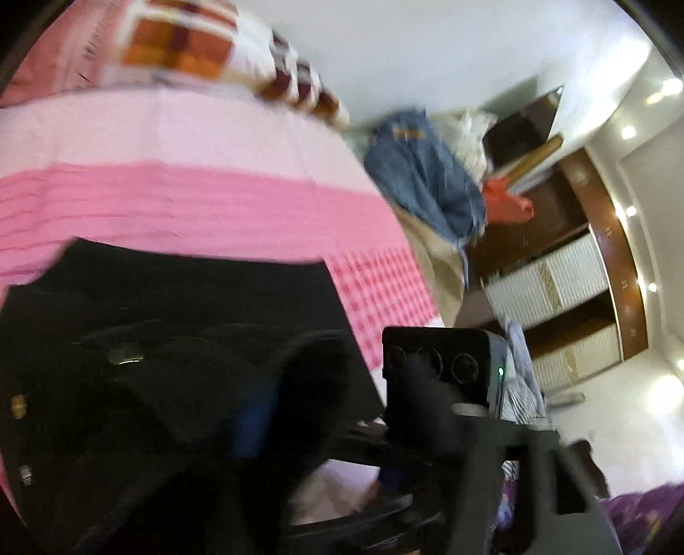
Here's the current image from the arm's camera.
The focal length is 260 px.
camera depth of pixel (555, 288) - 286.5 cm
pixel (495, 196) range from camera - 96.8 cm
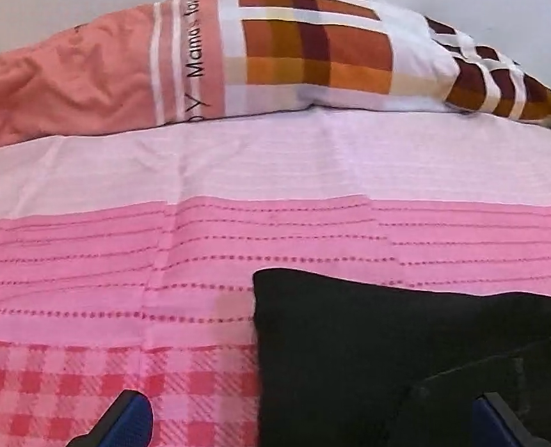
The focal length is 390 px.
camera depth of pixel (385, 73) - 42.8 cm
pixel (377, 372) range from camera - 16.4 cm
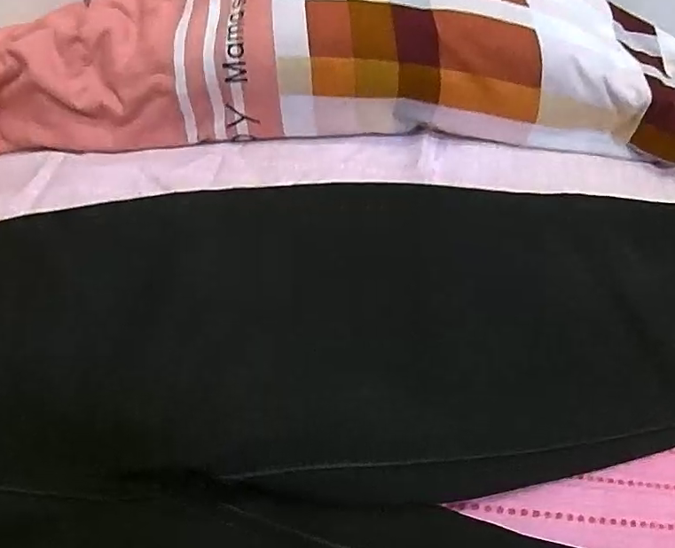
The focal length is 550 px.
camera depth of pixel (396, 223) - 31.9 cm
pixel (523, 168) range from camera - 39.4 cm
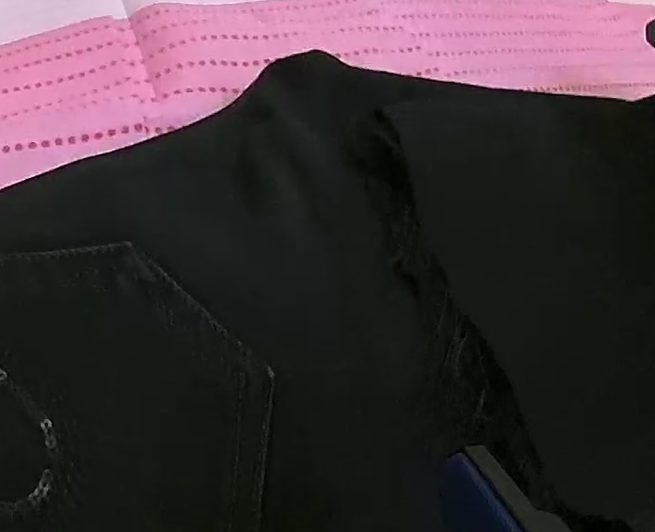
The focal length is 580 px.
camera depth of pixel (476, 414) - 16.9 cm
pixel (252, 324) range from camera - 16.7 cm
